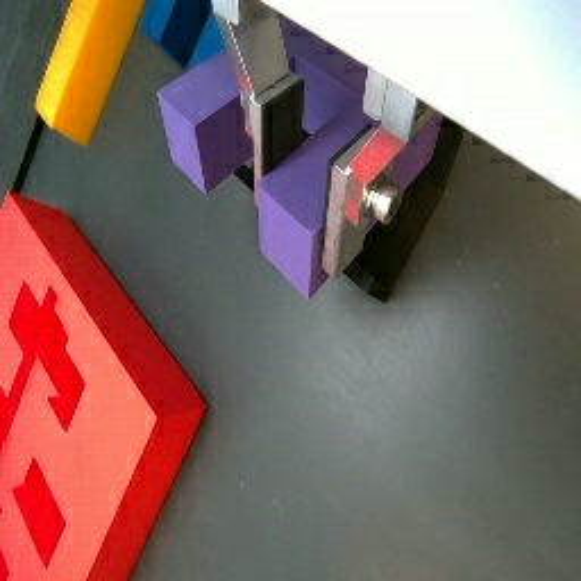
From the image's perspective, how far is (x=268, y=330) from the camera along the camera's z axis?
24.8 cm

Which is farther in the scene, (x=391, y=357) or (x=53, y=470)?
(x=53, y=470)

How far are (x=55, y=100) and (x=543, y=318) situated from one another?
0.393m

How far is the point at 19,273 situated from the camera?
0.293 meters

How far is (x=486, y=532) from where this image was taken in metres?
0.182

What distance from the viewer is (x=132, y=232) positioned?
1.031 ft

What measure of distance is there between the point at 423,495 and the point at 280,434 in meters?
0.091

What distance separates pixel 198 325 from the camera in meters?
0.274

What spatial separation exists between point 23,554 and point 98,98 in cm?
29.8

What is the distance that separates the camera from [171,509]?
10.70 inches

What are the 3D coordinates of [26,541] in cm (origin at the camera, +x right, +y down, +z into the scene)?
(-19.2, 13.9, 26.3)

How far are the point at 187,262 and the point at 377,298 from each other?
15.5 cm

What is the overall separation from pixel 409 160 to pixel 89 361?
0.745 feet

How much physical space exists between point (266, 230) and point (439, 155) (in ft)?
0.338

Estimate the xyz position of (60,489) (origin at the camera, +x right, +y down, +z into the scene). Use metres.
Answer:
(-0.159, 0.105, 0.251)

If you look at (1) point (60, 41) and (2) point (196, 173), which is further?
(1) point (60, 41)

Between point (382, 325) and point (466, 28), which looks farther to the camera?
point (382, 325)

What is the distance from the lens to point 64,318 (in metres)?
0.278

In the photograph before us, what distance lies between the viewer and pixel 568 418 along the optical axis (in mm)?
172

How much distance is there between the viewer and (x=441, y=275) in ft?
0.663

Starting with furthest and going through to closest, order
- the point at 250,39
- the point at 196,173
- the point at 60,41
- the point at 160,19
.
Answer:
the point at 60,41 > the point at 160,19 > the point at 196,173 > the point at 250,39

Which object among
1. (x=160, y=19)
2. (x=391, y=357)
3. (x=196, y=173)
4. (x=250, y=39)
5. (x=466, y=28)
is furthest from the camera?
(x=160, y=19)

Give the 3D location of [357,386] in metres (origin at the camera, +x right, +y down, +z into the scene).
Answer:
(0.045, 0.043, 0.218)
